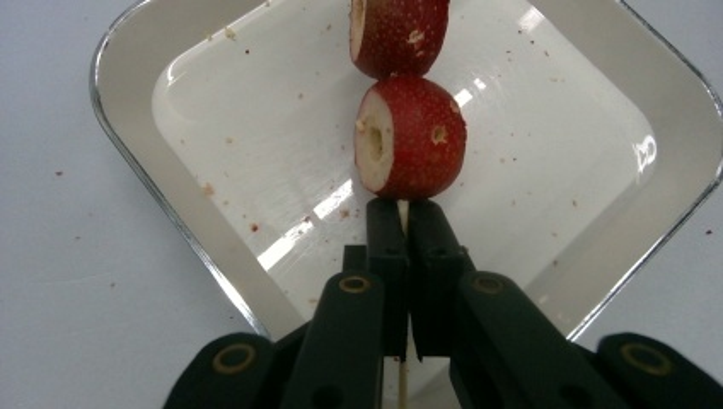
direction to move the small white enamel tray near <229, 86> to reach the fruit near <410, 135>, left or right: right
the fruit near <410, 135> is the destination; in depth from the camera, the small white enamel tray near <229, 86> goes closer
